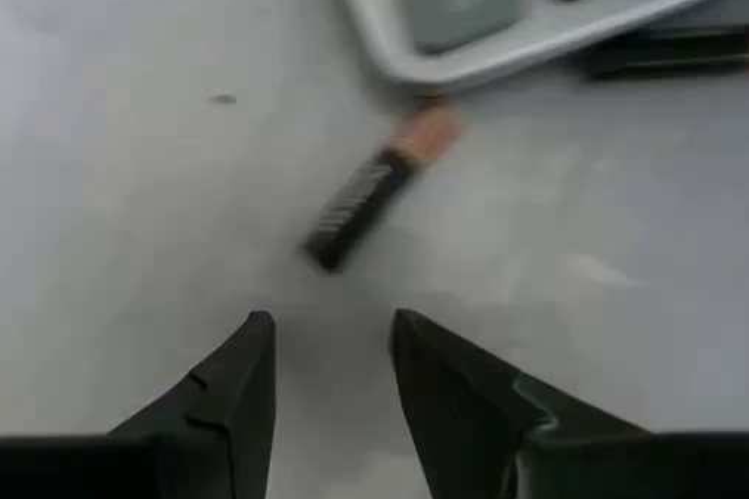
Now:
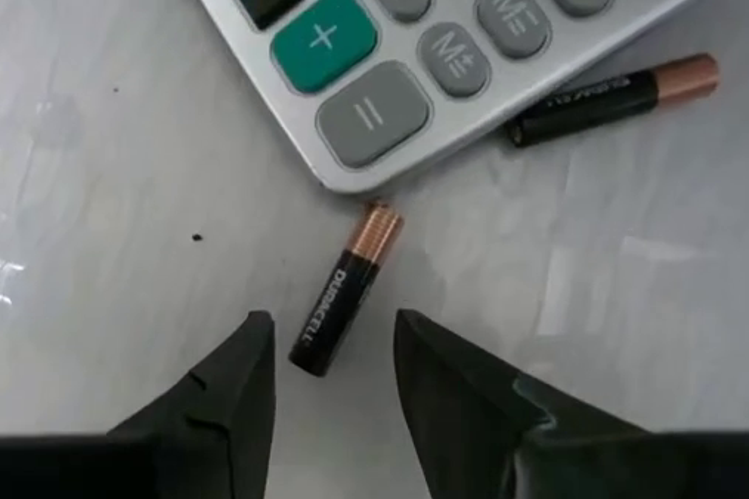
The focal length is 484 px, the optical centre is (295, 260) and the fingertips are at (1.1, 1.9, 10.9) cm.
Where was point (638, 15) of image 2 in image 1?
out of view
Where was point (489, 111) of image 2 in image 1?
[591, 23]
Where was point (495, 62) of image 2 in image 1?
out of view
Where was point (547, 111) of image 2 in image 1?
[646, 44]
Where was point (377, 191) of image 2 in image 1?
[444, 86]
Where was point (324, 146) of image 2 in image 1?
[398, 24]
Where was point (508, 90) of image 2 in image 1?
[614, 6]
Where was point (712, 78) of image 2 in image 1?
out of view
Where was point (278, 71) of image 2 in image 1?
out of view
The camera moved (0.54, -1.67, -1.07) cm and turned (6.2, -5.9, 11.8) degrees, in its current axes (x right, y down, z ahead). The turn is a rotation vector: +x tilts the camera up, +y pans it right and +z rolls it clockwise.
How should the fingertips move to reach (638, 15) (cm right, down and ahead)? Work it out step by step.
Match in image 1: out of view, so can't triangulate
Depth ≈ 9.9 cm
Right of the camera ≈ 7.2 cm
Down from the camera ≈ -5.1 cm
Offset = (right, down, depth) − fingertips = (7.2, -5.1, 9.9) − (1.1, 1.9, 10.9) = (6.1, -7.0, -1.0) cm
Is that point where the fingertips would close? no
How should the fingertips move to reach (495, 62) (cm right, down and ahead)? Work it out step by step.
Match in image 1: out of view, so can't triangulate
Depth ≈ 10.5 cm
Right of the camera = (x − centre x) × depth / focal length = (495 − 295) × 10.5 / 484 = 4.3 cm
Down from the camera = (y − centre y) × depth / focal length = (62 − 260) × 10.5 / 484 = -4.3 cm
Offset = (right, down, depth) − fingertips = (4.3, -4.3, 10.5) − (1.1, 1.9, 10.9) = (3.2, -6.2, -0.4) cm
Is that point where the fingertips would close? no
